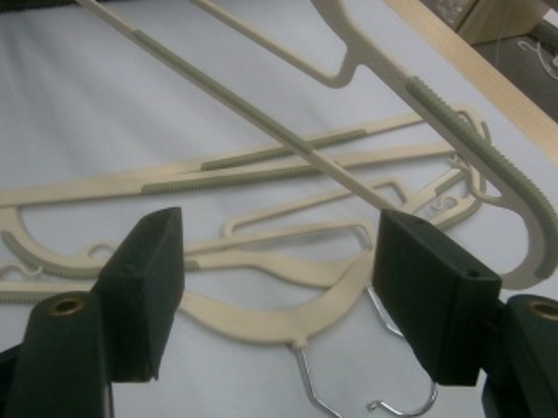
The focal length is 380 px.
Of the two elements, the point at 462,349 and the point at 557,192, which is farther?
the point at 557,192

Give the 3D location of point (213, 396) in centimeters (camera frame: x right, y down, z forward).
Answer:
(-3.5, 10.1, 20.1)

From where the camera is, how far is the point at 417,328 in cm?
8.4

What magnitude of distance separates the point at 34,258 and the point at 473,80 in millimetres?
496

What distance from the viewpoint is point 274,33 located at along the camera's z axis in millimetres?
394

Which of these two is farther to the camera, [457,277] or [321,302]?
[321,302]

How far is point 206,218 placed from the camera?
25.7 centimetres

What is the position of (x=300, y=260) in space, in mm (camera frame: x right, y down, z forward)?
(14, 35, 257)

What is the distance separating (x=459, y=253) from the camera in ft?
0.264

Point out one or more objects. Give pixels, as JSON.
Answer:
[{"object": "lifted hanger", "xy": [436, 114]}]

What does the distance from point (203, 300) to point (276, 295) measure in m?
0.047

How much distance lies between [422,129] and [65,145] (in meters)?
0.307

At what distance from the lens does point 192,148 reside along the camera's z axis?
0.287 m

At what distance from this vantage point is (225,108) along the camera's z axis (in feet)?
1.044

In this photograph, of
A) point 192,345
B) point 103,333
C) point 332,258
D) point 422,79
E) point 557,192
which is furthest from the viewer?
point 422,79

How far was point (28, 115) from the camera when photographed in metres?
0.266

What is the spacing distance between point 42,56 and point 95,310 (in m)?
0.324

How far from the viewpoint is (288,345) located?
0.226 m
